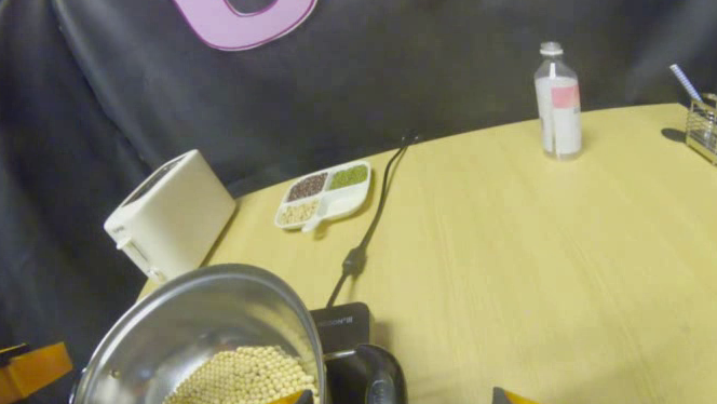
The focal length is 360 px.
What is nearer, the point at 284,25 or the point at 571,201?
the point at 571,201

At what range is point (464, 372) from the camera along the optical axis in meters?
0.245

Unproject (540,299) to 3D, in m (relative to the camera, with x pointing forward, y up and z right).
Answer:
(0.278, -0.099, 0.168)

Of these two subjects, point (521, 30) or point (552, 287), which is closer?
point (552, 287)

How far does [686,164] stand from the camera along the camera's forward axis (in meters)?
0.340

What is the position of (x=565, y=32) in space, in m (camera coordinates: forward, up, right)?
(0.472, 0.364, 0.343)

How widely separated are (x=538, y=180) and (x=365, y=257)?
26.3cm

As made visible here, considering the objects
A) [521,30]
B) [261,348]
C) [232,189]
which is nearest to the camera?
[261,348]

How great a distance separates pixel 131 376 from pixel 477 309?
0.345 meters

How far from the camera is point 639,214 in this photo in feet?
1.017

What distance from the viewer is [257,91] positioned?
2.072 ft

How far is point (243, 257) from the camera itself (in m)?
0.524

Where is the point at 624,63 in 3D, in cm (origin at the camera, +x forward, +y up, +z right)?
(47.7, 33.9, 48.7)

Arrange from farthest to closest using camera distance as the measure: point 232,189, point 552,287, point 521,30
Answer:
point 232,189, point 521,30, point 552,287

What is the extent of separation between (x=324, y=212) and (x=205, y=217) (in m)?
0.229

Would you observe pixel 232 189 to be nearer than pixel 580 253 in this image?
No

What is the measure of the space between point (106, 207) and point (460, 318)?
84.7cm

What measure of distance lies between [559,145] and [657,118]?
291mm

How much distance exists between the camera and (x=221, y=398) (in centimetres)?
22.2

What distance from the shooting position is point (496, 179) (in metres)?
0.468

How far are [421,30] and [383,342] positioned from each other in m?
0.550

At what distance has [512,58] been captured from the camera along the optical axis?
0.533 metres

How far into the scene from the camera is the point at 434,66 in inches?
22.58
